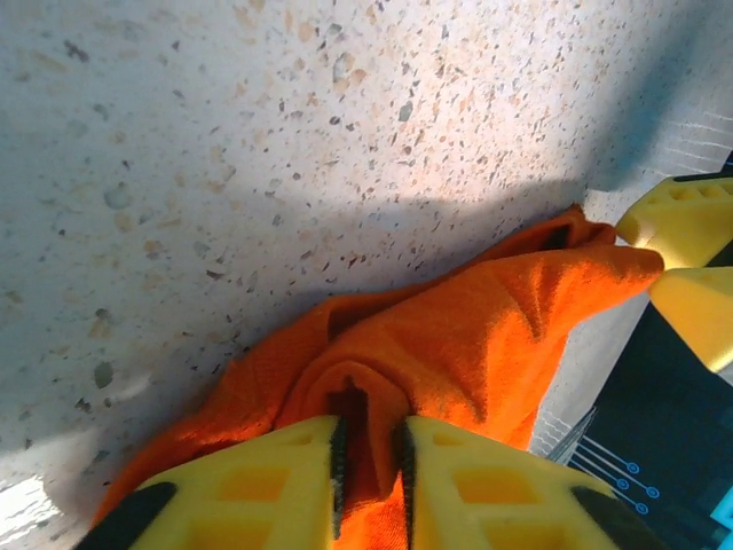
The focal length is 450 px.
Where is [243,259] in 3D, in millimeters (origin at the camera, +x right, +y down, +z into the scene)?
(-25, -3, 92)

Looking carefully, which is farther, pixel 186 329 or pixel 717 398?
pixel 717 398

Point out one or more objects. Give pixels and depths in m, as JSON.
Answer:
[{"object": "t-shirt", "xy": [493, 332], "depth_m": 0.120}]

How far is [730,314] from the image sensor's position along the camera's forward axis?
163mm

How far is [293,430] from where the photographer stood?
81 millimetres

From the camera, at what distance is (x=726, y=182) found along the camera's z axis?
8.37 inches

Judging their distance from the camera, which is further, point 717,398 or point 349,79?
point 717,398

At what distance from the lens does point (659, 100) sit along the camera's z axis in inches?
9.69

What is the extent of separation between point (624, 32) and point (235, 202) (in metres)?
0.18

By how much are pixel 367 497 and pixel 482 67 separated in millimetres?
111

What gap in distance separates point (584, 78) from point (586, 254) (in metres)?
0.07

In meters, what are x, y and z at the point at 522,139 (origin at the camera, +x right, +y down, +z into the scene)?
(0.054, -0.047, 0.154)

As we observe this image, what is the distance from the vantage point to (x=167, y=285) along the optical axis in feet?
0.27

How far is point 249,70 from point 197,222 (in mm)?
28

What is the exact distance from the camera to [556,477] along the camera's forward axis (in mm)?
65

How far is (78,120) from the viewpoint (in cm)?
6.2

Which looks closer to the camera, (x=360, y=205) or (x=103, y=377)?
(x=103, y=377)

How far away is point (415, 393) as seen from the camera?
95 mm
